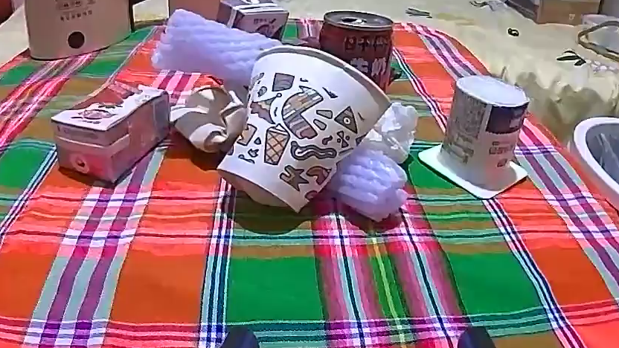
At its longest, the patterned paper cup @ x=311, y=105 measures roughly 3.3 in.
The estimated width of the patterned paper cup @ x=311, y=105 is 2.4 in.
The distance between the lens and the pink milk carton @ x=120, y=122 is 9.5 in.
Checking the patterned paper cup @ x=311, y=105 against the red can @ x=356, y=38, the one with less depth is the patterned paper cup.
